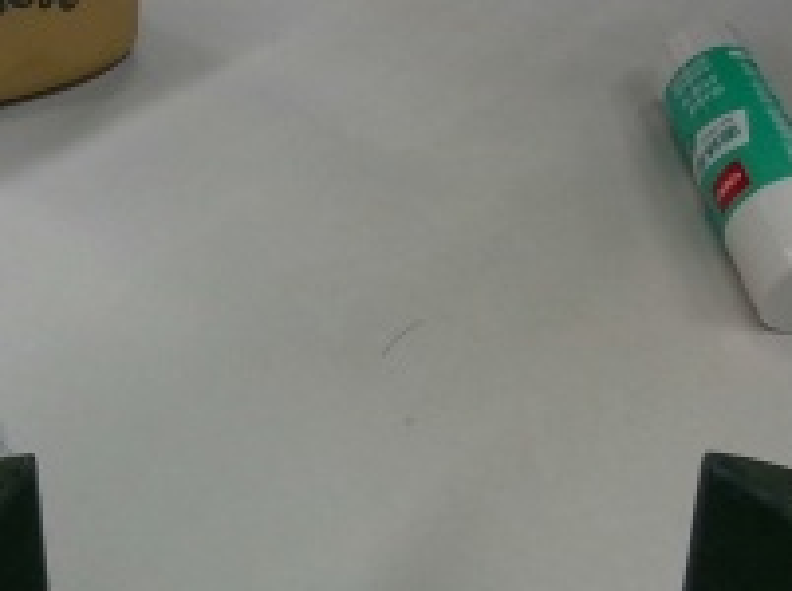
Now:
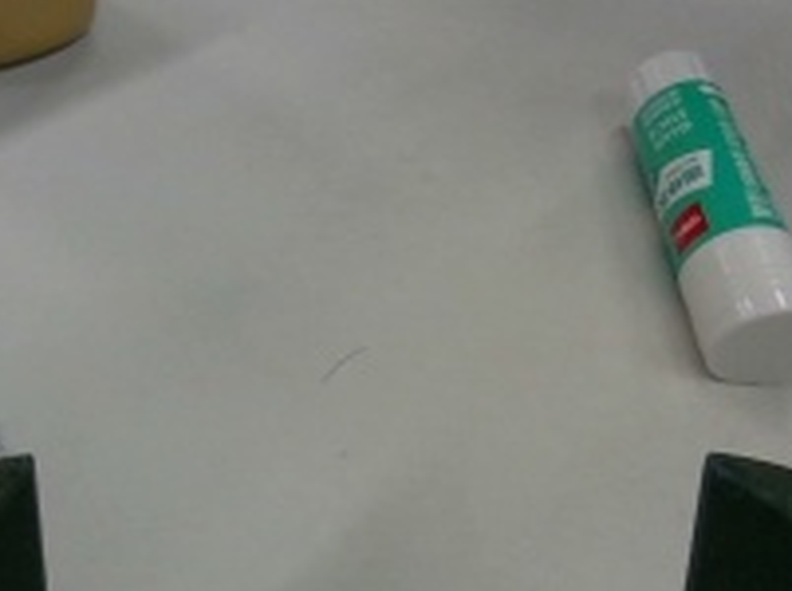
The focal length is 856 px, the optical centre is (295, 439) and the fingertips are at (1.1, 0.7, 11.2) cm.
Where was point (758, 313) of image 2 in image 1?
out of view
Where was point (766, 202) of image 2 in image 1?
out of view
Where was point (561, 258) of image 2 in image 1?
[605, 224]
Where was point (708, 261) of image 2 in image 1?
[752, 214]
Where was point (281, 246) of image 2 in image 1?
[329, 233]
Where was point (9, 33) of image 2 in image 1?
[59, 57]
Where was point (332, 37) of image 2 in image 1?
[363, 40]
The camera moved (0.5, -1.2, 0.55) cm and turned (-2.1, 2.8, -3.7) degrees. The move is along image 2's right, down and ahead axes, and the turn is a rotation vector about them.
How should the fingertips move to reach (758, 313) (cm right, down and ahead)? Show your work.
Match in image 1: out of view, so can't triangulate
Depth by eye: about 18.2 cm
Right of the camera = (x - centre x) * depth / focal length = (758 - 295) * 18.2 / 856 = 9.8 cm
Down from the camera = (y - centre y) * depth / focal length = (313 - 439) * 18.2 / 856 = -2.7 cm
From the fingertips = (right, down, depth) - fingertips = (9.8, -2.7, 18.2) - (1.1, 0.7, 11.2) = (8.7, -3.4, 7.0) cm
Would the fingertips close on that exact spot? no
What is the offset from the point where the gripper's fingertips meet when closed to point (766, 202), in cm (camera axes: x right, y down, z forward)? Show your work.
Match in image 1: out of view, so can't triangulate
Depth by eye: about 19.8 cm
Right of the camera = (x - centre x) * depth / focal length = (766 - 295) * 19.8 / 856 = 10.9 cm
Down from the camera = (y - centre y) * depth / focal length = (202 - 439) * 19.8 / 856 = -5.5 cm
From the fingertips = (right, down, depth) - fingertips = (10.9, -5.5, 19.8) - (1.1, 0.7, 11.2) = (9.8, -6.2, 8.6) cm
Would the fingertips close on that exact spot? no
